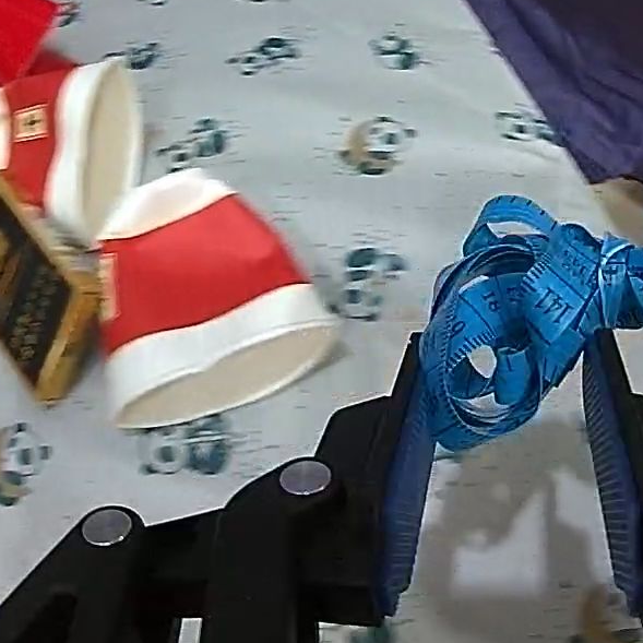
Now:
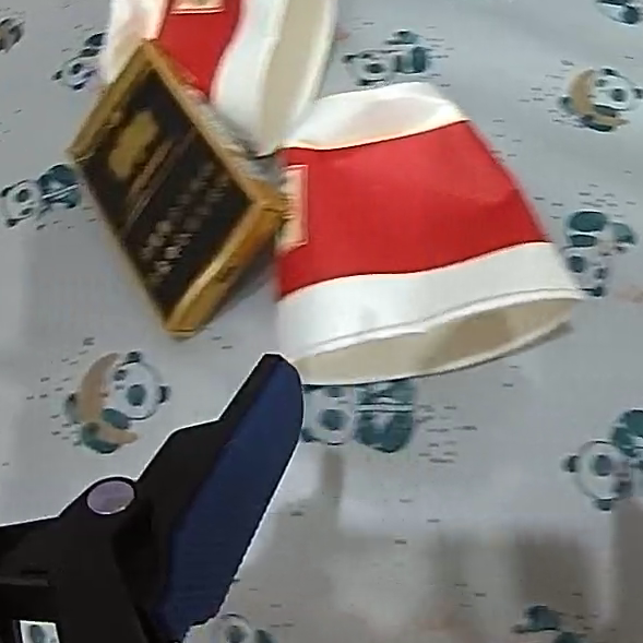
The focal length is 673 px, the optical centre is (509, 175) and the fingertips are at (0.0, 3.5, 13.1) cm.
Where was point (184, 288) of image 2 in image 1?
[41, 366]
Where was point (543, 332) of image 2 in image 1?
[317, 358]
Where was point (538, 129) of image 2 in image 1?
[320, 183]
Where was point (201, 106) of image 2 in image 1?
[36, 219]
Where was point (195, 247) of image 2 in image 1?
[45, 332]
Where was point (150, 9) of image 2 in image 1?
out of view
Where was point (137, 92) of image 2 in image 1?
out of view
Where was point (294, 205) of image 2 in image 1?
[108, 287]
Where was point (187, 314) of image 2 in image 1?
[49, 386]
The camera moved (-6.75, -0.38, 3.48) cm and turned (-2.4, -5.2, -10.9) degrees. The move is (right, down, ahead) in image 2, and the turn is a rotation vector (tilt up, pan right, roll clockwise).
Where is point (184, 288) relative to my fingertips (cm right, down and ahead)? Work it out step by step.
In image 1: (41, 366)
Lens distortion: too large to triangulate
Depth by eye ≈ 18.2 cm
Right of the camera ≈ -9.7 cm
Down from the camera ≈ 3.4 cm
Offset = (right, down, depth) - fingertips = (-9.7, 3.4, 18.2) - (0.0, 3.5, 13.1) = (-9.7, -0.1, 5.1) cm
Between the fingers? no
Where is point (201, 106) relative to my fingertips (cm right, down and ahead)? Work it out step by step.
In image 1: (36, 219)
Lens distortion: too large to triangulate
Depth by eye ≈ 20.1 cm
Right of the camera ≈ -10.0 cm
Down from the camera ≈ -2.2 cm
Offset = (right, down, depth) - fingertips = (-10.0, -2.2, 20.1) - (0.0, 3.5, 13.1) = (-10.0, -5.7, 7.0) cm
Between the fingers? no
